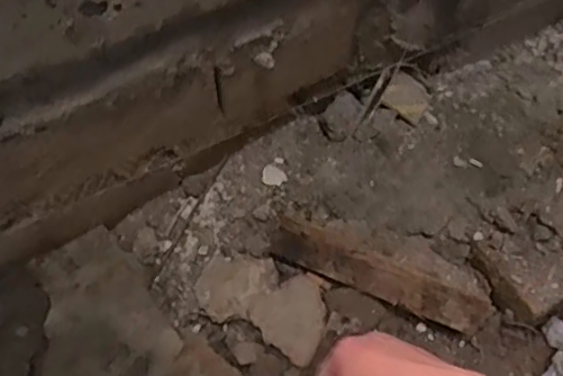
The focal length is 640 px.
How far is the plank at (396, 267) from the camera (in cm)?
67.8
